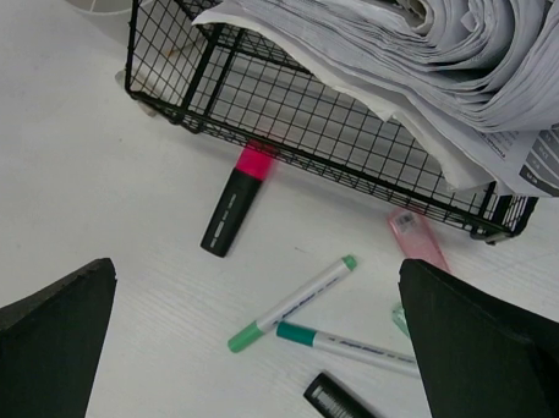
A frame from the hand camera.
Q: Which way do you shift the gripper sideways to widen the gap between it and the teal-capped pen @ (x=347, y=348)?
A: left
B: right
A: A
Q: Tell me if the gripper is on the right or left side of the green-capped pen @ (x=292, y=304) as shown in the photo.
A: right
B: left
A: B
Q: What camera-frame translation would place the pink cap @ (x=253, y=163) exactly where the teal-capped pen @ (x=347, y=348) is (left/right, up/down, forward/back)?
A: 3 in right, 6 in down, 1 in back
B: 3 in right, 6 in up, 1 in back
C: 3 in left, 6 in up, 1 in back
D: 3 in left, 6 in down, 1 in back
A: A
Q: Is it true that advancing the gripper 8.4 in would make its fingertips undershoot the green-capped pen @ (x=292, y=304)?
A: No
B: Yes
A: A
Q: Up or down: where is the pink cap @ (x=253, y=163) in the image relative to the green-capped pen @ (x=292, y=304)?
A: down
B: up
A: B
